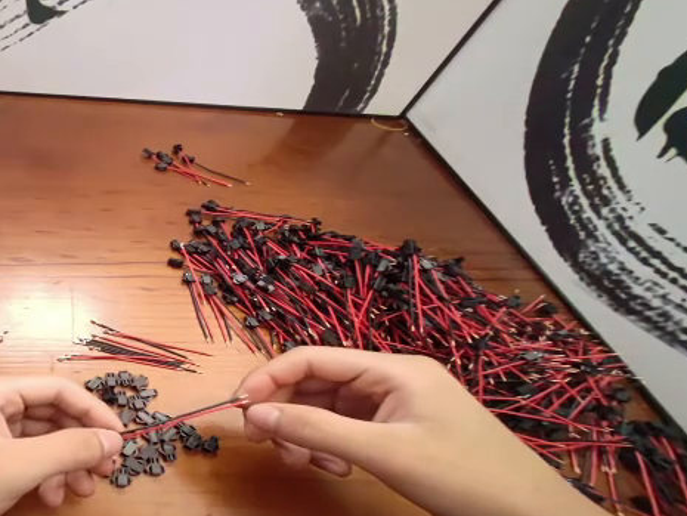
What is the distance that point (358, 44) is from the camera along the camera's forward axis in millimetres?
615

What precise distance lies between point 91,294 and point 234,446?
16.2cm

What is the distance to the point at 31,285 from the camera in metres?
0.292

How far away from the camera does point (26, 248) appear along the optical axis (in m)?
0.317

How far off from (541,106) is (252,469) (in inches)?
18.58

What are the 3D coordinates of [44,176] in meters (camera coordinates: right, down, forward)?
(-0.247, -0.111, 0.396)

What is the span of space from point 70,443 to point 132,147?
42.4 centimetres

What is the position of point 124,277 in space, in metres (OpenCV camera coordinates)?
(-0.143, 0.013, 0.336)

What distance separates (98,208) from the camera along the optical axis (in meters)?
0.387

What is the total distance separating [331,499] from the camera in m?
0.279

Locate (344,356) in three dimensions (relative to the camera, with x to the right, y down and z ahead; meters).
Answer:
(0.003, 0.055, 0.227)

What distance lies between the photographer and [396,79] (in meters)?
0.682

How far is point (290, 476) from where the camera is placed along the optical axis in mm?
275

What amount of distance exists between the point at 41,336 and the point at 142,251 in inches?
5.16

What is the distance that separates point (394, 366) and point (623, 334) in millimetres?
302

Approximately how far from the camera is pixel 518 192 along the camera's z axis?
57.5 cm

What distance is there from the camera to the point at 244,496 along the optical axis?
0.824 ft

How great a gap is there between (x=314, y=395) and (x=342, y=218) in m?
0.280
